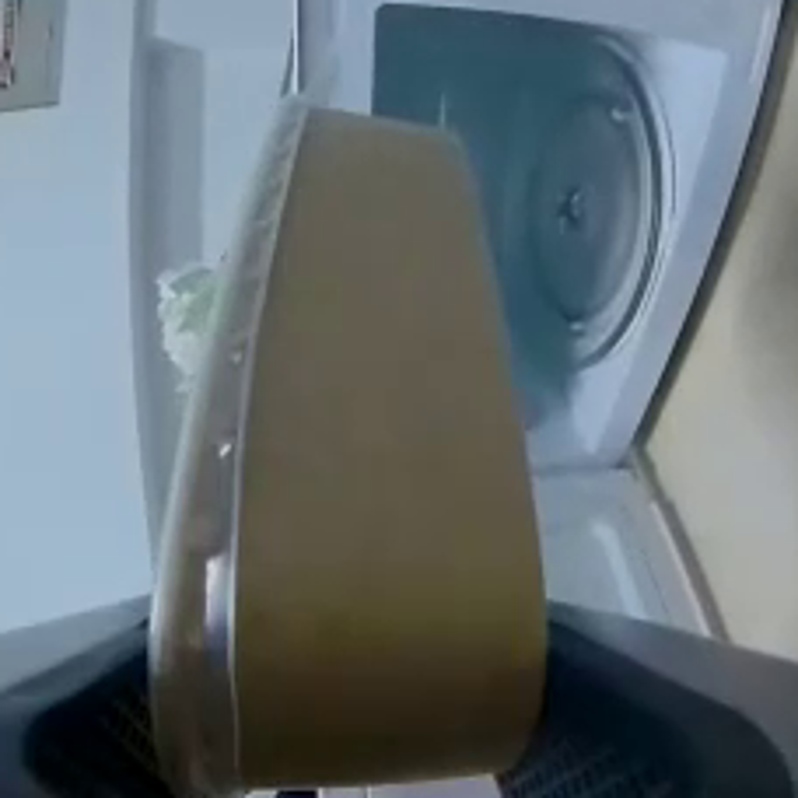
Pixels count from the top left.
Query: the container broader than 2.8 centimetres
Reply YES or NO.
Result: YES
